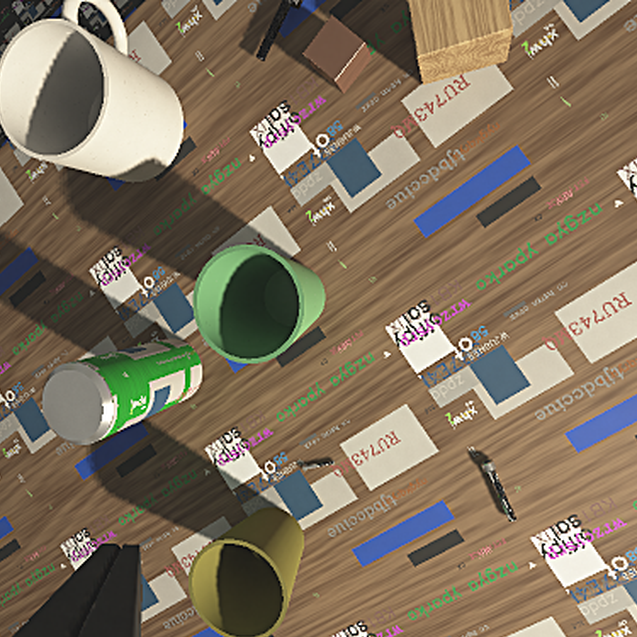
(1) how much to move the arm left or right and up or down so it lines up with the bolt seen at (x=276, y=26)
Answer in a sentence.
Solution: Go 0.013 m right and 0.175 m up.
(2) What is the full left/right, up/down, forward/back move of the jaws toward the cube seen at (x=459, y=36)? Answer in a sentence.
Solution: You'd move 0.126 m right, 0.150 m up and 0.287 m forward.
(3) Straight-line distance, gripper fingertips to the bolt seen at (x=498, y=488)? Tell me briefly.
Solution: Around 0.359 m, I'd say.
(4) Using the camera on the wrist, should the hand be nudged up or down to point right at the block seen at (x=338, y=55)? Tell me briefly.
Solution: Up, in the camera frame.
